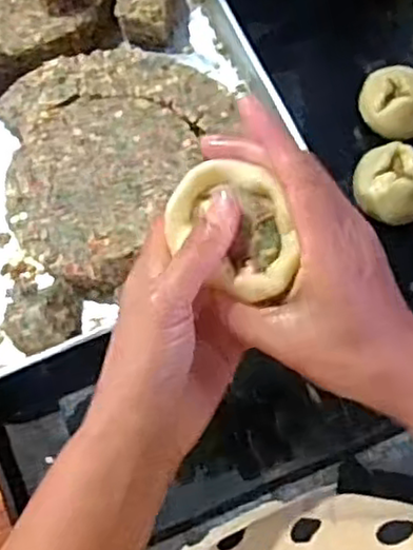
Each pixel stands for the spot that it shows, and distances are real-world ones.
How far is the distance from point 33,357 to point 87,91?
10.91 inches

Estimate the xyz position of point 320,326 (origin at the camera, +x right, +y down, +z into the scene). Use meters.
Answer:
(0.054, 0.024, 0.347)

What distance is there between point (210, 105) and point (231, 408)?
11.76 inches

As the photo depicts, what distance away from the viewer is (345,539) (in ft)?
1.235

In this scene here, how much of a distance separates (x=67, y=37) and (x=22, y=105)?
0.341ft

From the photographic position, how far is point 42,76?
29.07 inches

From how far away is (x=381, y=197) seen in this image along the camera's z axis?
2.259 ft

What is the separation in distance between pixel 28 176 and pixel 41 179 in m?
0.015

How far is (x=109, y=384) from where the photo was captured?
0.342m

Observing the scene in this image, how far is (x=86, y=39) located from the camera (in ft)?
2.594

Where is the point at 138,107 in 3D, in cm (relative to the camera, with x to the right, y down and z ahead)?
(-7.0, -17.3, 72.8)

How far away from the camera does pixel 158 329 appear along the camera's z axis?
1.100ft

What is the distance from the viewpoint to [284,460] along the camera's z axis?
0.668m

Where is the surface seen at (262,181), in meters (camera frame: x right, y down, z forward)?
(0.028, -0.047, 0.355)

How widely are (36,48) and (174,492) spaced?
1.600 feet

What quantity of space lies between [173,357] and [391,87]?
0.480 m

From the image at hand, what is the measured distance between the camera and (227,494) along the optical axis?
2.198 ft

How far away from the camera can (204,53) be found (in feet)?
2.641
